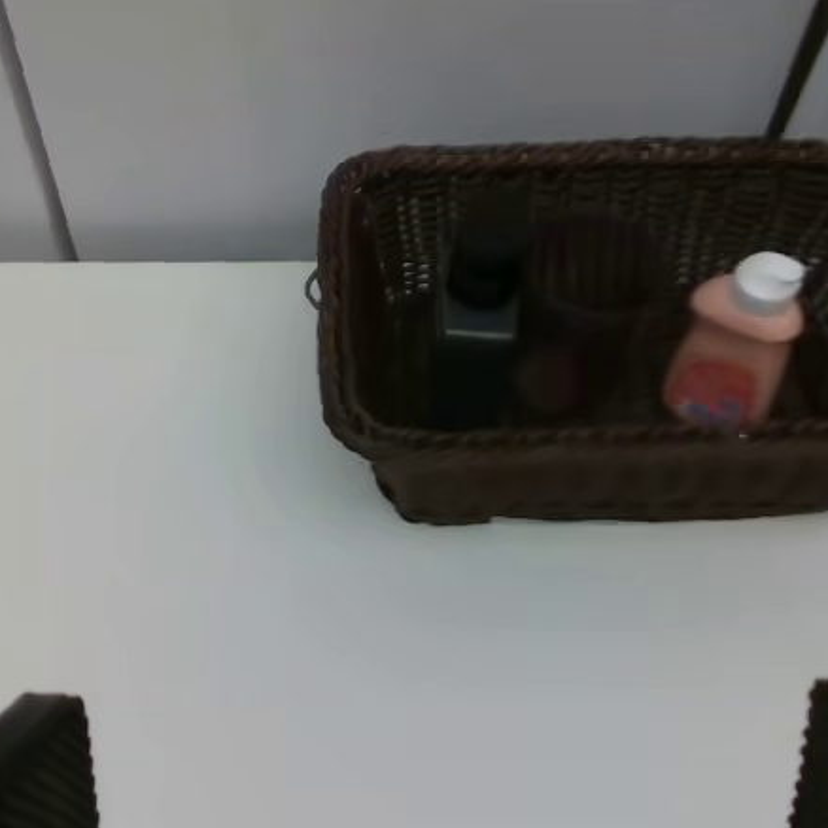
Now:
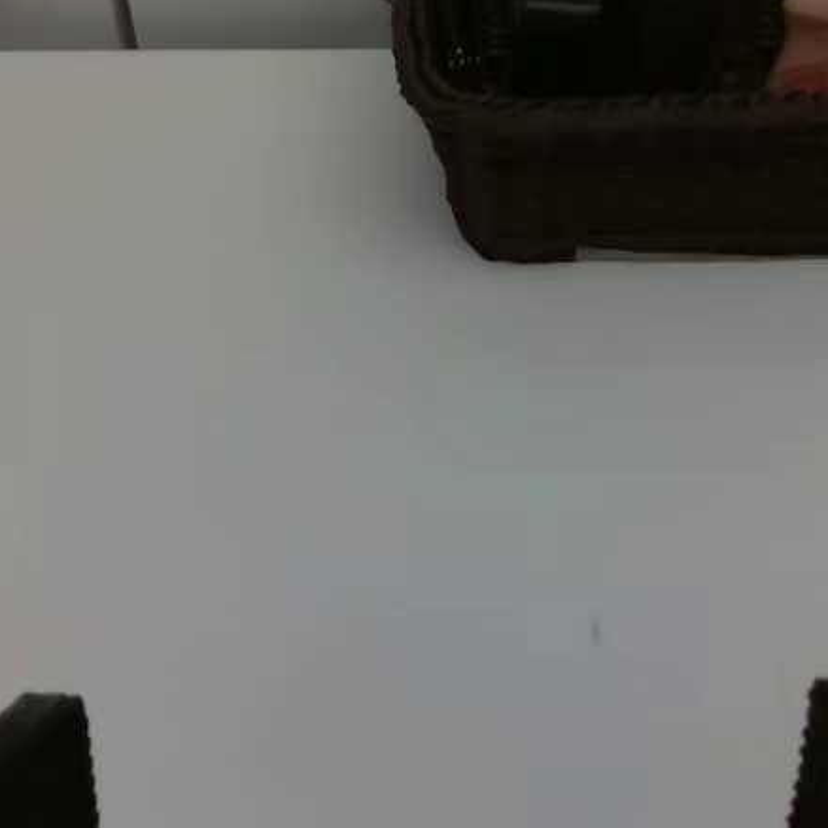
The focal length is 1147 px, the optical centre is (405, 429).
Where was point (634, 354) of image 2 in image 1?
[544, 633]
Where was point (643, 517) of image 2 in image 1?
[548, 825]
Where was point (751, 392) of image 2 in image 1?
[651, 678]
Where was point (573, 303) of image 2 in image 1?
[489, 572]
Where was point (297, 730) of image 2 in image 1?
out of view
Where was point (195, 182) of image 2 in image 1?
[125, 424]
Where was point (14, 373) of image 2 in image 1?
out of view
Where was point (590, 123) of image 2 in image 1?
[501, 461]
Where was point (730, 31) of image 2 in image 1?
[644, 260]
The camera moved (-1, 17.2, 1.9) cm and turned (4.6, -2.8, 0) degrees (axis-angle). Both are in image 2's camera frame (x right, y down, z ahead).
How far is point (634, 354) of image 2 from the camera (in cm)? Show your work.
Same point in image 1: (544, 633)
Lens distortion: small
Without the rotation = (544, 633) rotated by (-4.6, 2.8, 0) degrees = (604, 731)
Shift in y = 731 − 354 = 377 px
Pixels from centre = 731 − 429 = 302 px
Depth = (focal length × move down − pixels from centre × move ahead) ÷ shift = (1147 × 17.2 − 302 × 1.9) ÷ 377 = (19728.4 − 573.8) ÷ 377 = 19154.6 ÷ 377 = 50.8 cm
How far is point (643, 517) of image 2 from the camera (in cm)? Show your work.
Same point in image 1: (548, 825)
Lens distortion: small
Without the rotation = (548, 825) rotated by (-4.6, 2.8, 0) degrees = (611, 935)
Shift in y = 935 − 517 = 418 px
Pixels from centre = 935 − 429 = 506 px
Depth = (focal length × move down − pixels from centre × move ahead) ÷ shift = (1147 × 17.2 − 506 × 1.9) ÷ 418 = (19728.4 − 961.4) ÷ 418 = 18767 ÷ 418 = 44.9 cm
